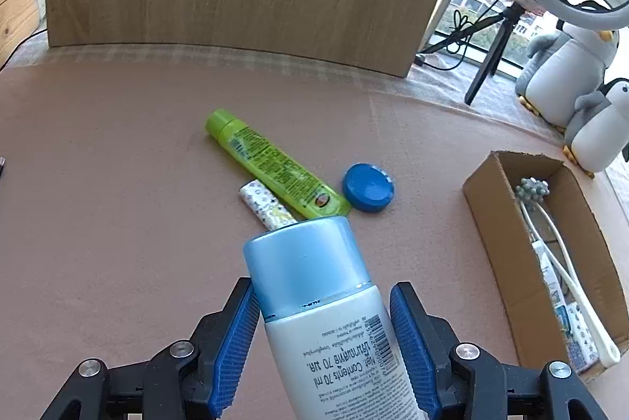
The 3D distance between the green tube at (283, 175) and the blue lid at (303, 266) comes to 192 millimetres.
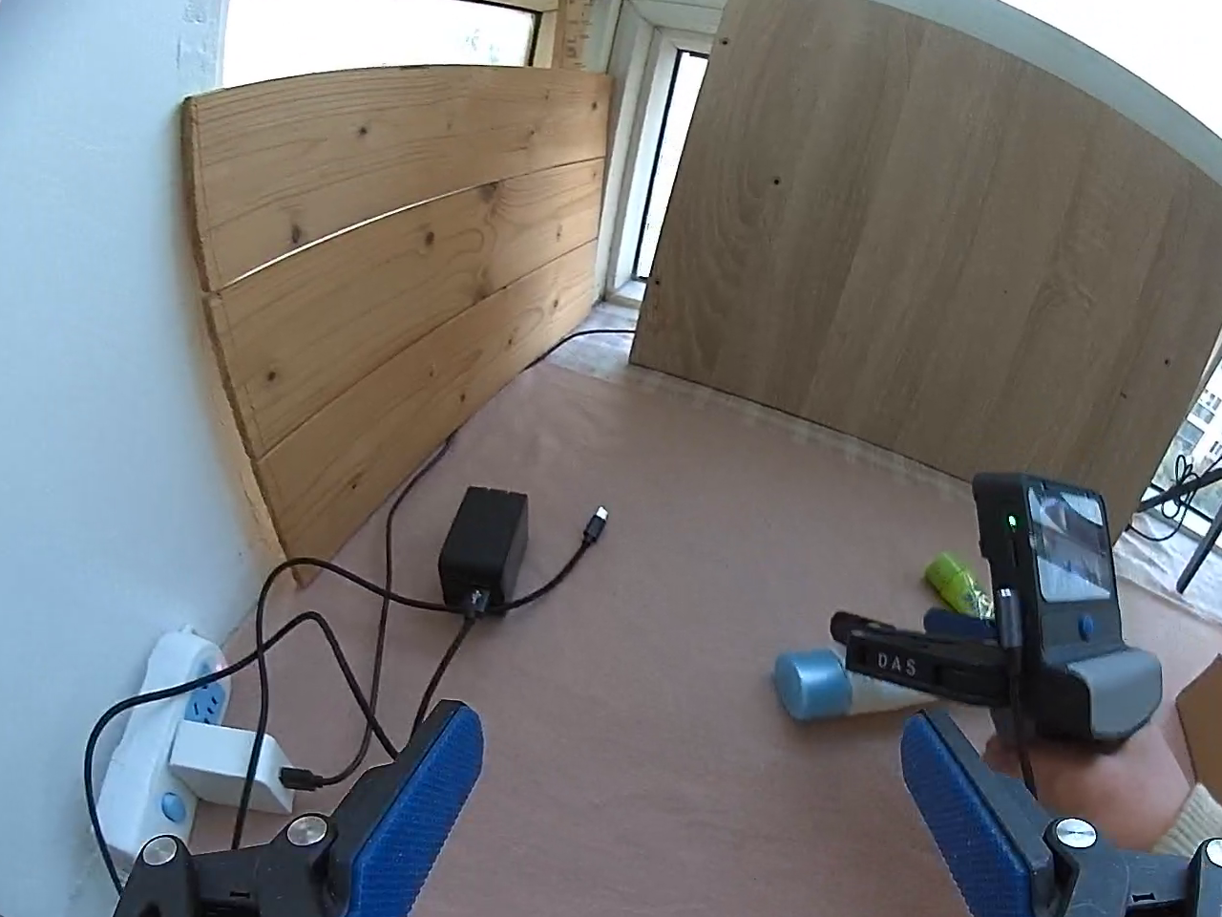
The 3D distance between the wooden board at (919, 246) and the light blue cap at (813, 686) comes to 381 millimetres.
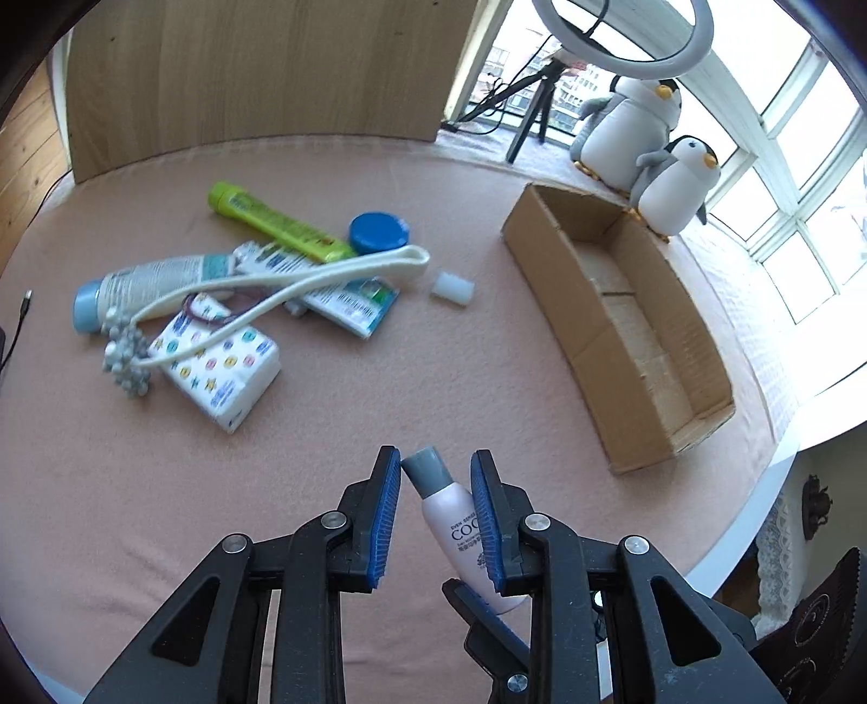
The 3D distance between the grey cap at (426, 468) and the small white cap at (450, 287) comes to 161 millimetres.
